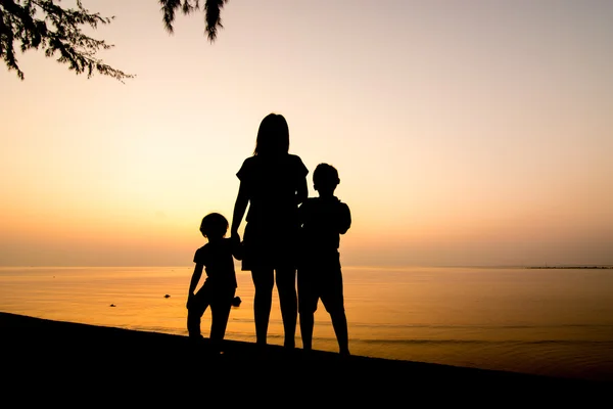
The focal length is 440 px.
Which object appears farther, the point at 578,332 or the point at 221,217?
the point at 578,332

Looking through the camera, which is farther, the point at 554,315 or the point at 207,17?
the point at 554,315

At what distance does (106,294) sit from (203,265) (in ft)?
67.9

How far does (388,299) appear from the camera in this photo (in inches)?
857

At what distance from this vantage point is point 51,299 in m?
20.4

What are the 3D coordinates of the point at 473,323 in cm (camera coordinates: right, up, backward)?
(499, -355, -1326)

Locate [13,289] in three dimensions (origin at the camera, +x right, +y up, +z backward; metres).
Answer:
(-18.01, -5.25, -27.33)

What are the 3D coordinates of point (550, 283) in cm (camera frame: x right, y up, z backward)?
(2015, -655, -3672)

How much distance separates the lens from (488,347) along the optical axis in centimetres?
976

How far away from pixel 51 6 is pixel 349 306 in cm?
1421

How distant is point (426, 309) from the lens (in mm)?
17250

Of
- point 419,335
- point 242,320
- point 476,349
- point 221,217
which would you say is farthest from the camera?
point 242,320

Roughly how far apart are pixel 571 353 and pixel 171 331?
8.98 metres

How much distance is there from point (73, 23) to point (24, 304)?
41.3 ft

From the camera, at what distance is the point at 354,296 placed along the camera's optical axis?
2388 cm

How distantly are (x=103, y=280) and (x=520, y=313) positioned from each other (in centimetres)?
3798

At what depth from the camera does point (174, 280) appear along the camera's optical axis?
4319 centimetres

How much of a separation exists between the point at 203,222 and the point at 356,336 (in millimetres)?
7072

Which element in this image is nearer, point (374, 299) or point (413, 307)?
point (413, 307)

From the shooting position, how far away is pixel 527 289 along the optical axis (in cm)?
2839

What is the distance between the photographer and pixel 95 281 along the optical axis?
39781 millimetres

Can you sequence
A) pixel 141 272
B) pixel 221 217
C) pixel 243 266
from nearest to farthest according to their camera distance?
pixel 243 266, pixel 221 217, pixel 141 272

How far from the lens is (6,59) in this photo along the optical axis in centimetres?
978
